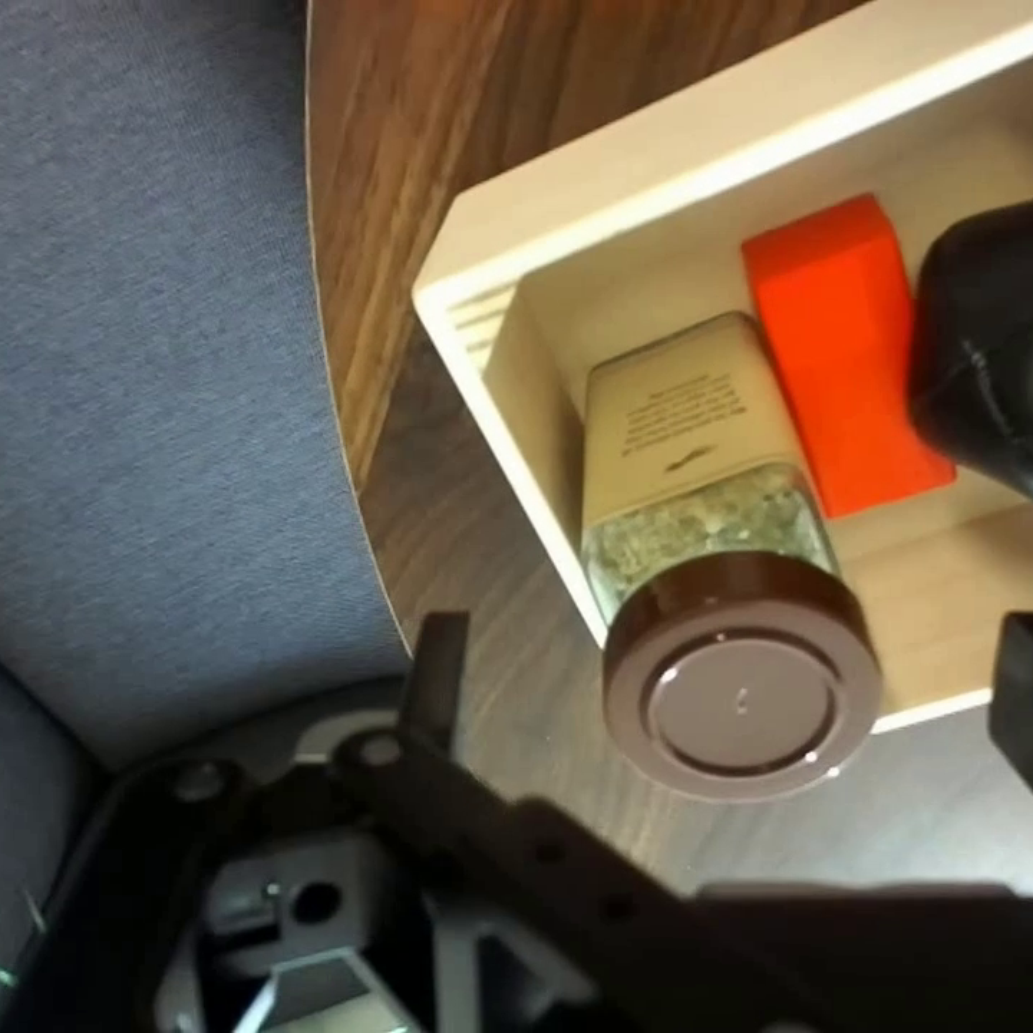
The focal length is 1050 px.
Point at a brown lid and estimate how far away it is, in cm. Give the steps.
Location: (742, 672)
Endpoints: (604, 676), (880, 676)
Span in the image = 880 - 604 = 276 px
Actual span ~ 4.2 cm
Depth = focal length * actual span / span in the image = 1050 * 4.2 / 276 = 16.0 cm
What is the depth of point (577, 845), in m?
0.094
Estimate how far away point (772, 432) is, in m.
0.186
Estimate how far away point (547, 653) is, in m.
0.294
